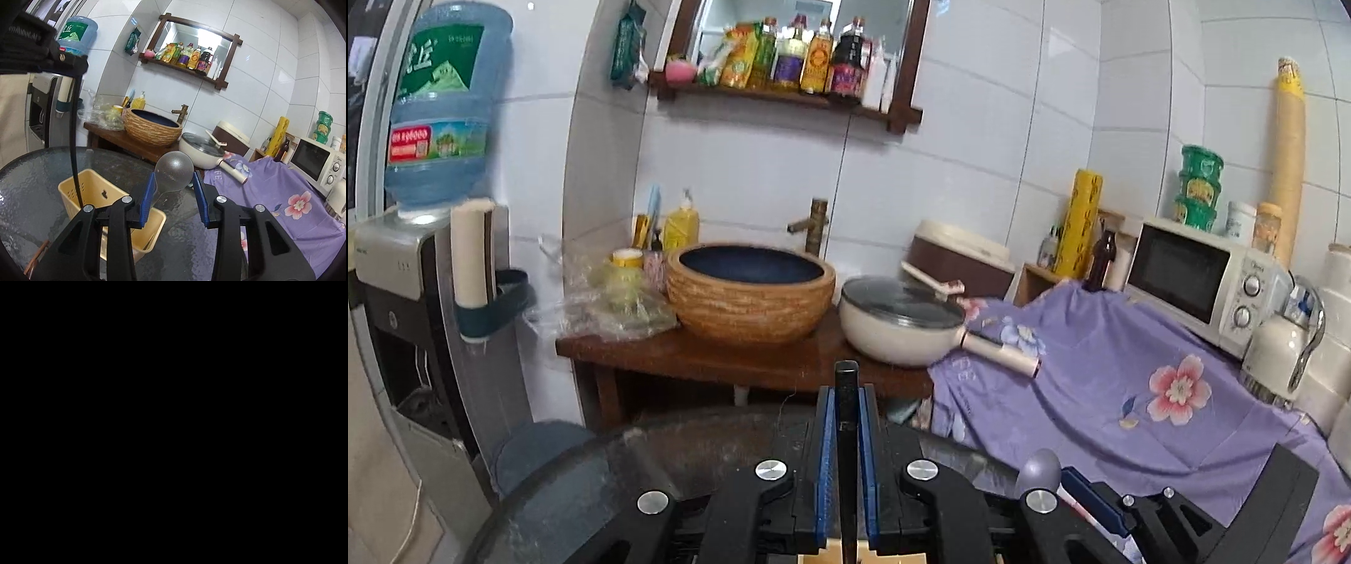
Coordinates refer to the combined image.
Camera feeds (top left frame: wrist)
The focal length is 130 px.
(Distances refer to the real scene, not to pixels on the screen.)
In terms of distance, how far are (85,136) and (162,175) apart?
908 mm

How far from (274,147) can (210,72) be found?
0.795 metres

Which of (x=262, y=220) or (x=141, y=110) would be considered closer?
(x=262, y=220)

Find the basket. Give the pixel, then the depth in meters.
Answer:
(71, 195), 0.144 meters

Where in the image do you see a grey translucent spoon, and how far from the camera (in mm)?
(174, 166), 131 mm

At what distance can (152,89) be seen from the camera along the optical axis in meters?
1.062

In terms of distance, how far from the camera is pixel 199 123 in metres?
1.081

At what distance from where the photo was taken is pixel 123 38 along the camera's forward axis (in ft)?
2.142

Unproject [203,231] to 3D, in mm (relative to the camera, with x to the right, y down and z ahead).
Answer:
(89, 273, 316)

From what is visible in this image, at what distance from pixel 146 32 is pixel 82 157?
1085 millimetres

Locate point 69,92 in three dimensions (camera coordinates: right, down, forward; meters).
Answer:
(-0.576, -0.264, 0.540)

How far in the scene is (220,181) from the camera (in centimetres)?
65.9

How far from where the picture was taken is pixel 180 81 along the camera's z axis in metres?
1.019

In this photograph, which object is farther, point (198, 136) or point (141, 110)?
point (141, 110)

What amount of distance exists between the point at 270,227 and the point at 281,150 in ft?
3.300

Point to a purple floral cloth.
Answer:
[281,195]

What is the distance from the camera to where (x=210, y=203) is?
75 millimetres

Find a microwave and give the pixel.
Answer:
(313,160)

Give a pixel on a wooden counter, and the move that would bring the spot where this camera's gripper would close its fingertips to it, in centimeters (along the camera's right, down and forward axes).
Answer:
(121, 140), offset (-28.3, -2.8, 56.4)

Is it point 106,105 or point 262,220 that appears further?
point 106,105

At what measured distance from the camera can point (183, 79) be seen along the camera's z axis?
1.012m

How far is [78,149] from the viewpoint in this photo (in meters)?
0.445

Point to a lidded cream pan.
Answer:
[201,151]
